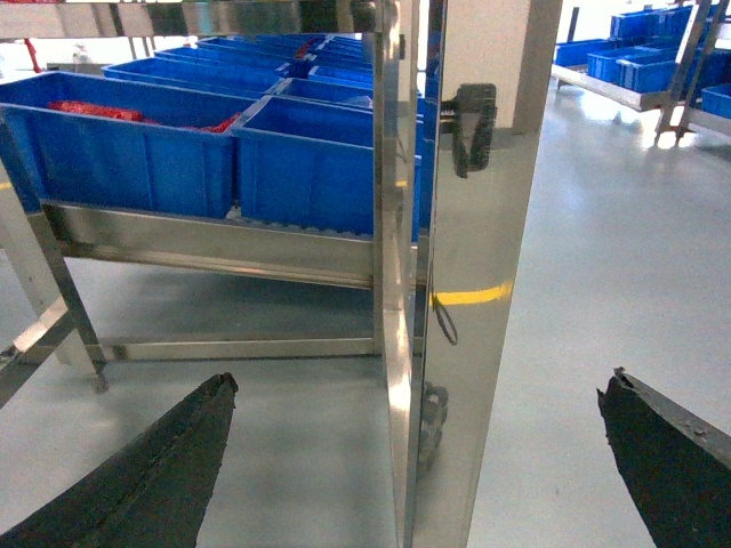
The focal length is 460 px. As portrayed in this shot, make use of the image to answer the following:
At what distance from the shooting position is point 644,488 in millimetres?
85

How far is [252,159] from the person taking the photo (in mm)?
818

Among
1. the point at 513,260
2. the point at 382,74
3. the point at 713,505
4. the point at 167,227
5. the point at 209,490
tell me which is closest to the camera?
the point at 713,505

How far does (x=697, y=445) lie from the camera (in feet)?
0.239

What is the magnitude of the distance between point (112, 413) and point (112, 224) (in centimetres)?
35.2

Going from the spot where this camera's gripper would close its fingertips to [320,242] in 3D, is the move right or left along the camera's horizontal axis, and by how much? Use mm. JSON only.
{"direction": "left", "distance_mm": 108}

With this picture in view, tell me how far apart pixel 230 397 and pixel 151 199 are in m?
0.861

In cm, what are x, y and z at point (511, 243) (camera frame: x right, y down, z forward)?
(5.6, -1.6, 18.6)

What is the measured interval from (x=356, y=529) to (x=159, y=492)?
2.211 feet

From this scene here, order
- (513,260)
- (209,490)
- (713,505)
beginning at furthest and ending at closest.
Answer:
1. (513,260)
2. (209,490)
3. (713,505)

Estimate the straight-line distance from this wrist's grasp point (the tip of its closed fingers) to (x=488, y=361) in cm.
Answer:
13.0

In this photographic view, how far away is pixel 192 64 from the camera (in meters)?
1.437

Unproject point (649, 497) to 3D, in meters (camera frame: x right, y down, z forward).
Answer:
(0.052, 0.040, 0.085)

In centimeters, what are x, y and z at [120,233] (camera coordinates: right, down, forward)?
(-46.8, -9.3, 84.4)

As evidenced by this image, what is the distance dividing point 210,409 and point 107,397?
944 millimetres

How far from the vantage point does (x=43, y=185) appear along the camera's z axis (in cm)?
83.5

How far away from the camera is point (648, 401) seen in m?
0.085

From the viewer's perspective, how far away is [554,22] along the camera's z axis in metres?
0.144

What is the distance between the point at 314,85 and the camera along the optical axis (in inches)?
56.58

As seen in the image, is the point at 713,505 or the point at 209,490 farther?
the point at 209,490

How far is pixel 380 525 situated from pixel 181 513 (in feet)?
2.198

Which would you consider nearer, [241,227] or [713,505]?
[713,505]

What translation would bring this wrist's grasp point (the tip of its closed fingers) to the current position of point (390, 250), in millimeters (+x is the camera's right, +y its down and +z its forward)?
(19, -77, 643)

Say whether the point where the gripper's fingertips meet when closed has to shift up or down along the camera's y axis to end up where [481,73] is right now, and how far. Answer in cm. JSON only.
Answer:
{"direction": "up", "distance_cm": 9.3}

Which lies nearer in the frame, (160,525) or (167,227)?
(160,525)

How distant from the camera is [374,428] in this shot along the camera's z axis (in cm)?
82.3

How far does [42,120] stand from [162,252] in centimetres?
29.0
